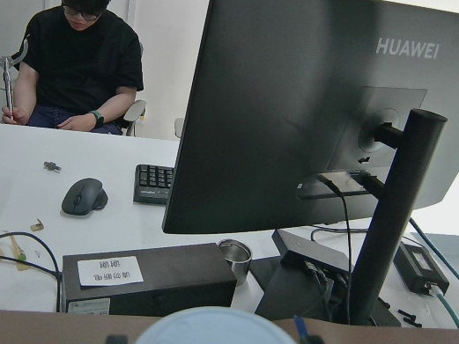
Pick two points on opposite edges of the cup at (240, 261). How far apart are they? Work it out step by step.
Physical size ≈ 6.0 cm
Endpoints: (230, 239), (246, 274)
Size in the image = √((246 - 230)² + (274 - 239)²) = 38 px
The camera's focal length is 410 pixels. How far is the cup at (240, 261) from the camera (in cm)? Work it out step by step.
Depth = focal length × physical size / size in the image = 410 × 6.0 / 38 = 64.7 cm
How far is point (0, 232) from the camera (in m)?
0.669
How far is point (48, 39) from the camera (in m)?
1.604
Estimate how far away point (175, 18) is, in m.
2.186
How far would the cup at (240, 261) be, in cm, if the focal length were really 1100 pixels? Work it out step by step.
Depth = focal length × physical size / size in the image = 1100 × 6.0 / 38 = 173.7 cm
